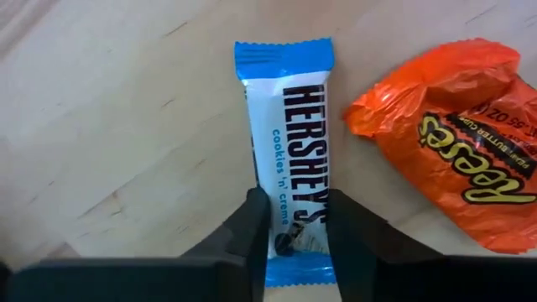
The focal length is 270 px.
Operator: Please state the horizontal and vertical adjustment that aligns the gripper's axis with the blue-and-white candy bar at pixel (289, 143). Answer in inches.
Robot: 0.2 to the left; 1.1 up
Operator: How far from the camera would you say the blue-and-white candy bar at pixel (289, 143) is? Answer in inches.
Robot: 3.5
